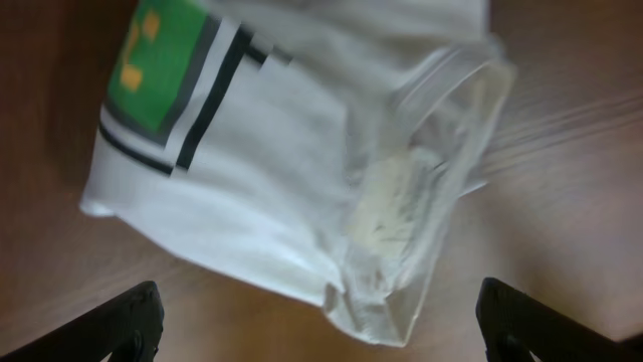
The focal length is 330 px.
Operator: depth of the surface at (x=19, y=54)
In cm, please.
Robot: Roughly 16.9 cm from the viewpoint.
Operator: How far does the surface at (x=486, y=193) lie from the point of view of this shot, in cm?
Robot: That's 26.6 cm.
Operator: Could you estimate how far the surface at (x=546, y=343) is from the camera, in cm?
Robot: Roughly 6.8 cm from the viewpoint.
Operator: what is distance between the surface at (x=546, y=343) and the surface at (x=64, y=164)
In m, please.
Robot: Roughly 0.243 m.
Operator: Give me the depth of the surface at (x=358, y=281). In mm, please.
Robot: It's about 267 mm away.
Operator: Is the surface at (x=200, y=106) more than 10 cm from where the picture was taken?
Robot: Yes
